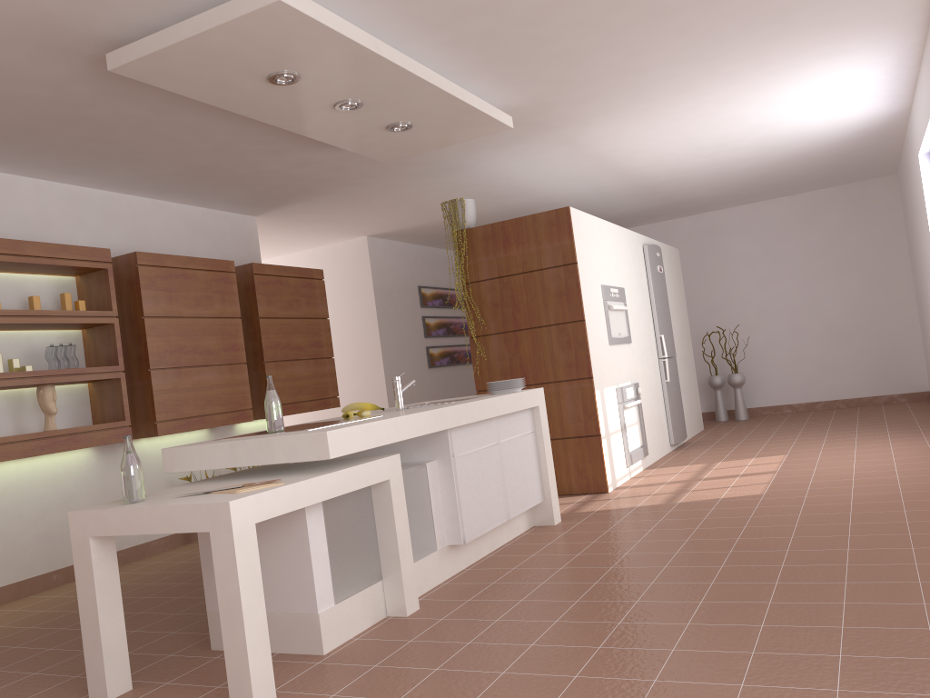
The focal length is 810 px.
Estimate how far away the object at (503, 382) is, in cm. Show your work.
Edge pixels: (487, 385), (525, 382)
True size ≈ 22.4 cm
Size in pixels = √((525 - 487)² + (385 - 382)²) = 38 px
Depth = focal length · true size / size in pixels = 810 · 22.4 / 38 = 477.5 cm
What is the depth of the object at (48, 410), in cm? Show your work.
Edge pixels: (44, 385), (52, 430)
True size ≈ 26.3 cm
Size in pixels = √((52 - 44)² + (430 - 385)²) = 46 px
Depth = focal length · true size / size in pixels = 810 · 26.3 / 46 = 463.1 cm
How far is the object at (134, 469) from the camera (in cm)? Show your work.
Edge pixels: (128, 435), (134, 502)
True size ≈ 24.6 cm
Size in pixels = √((134 - 128)² + (502 - 435)²) = 67 px
Depth = focal length · true size / size in pixels = 810 · 24.6 / 67 = 297.4 cm
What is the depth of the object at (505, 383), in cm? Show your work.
Edge pixels: (487, 386), (525, 381)
True size ≈ 22.3 cm
Size in pixels = √((525 - 487)² + (386 - 381)²) = 38 px
Depth = focal length · true size / size in pixels = 810 · 22.3 / 38 = 475.3 cm
